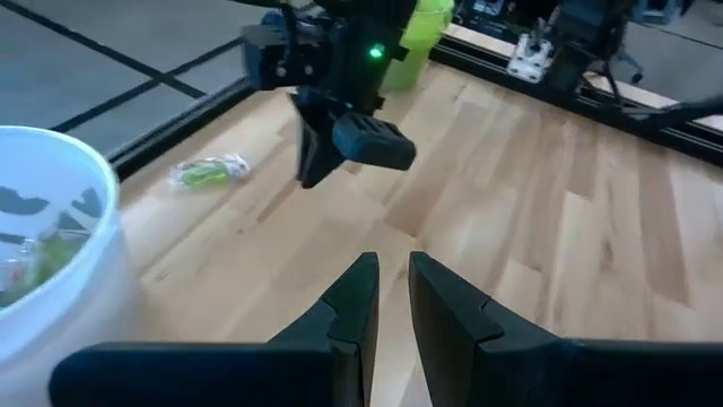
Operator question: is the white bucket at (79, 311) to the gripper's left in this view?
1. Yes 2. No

1

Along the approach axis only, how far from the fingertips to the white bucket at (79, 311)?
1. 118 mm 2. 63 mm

2

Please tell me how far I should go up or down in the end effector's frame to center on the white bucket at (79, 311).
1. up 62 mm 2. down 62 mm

2

